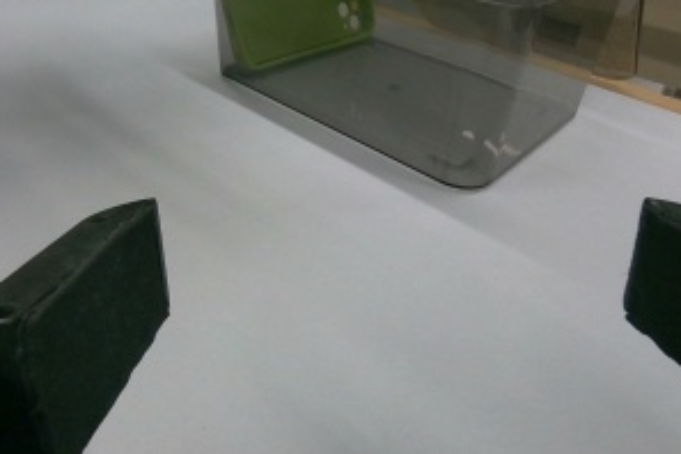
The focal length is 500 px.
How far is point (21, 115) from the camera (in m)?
0.300
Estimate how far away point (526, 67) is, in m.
0.237
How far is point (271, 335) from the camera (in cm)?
18.1
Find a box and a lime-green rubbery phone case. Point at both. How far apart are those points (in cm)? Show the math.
Box: pixel (423, 35), depth ≈ 24.2 cm
Lime-green rubbery phone case: pixel (296, 5), depth ≈ 29.0 cm
Difference across the image ≈ 7.4 cm
Depth difference = 29.0 − 24.2 = 4.8 cm
Total distance = √(difference across the image² + depth difference²) = √(7.4² + 4.8²) = 8.8 cm
